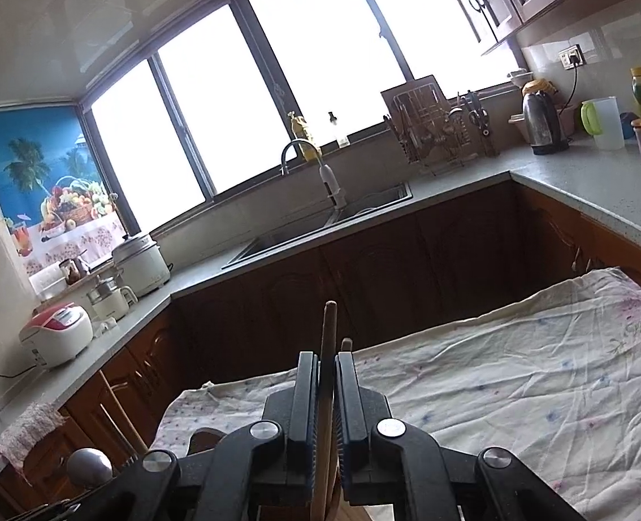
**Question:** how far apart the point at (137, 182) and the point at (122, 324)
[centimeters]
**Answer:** 123.8 centimeters

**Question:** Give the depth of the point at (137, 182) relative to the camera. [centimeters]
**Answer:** 212.0 centimeters

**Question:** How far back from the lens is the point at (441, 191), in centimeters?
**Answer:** 110.0 centimeters

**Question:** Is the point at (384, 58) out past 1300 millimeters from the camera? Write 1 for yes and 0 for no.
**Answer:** 1

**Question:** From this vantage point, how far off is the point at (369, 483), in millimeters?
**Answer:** 63 millimeters

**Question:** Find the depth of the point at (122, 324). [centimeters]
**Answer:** 128.3 centimeters

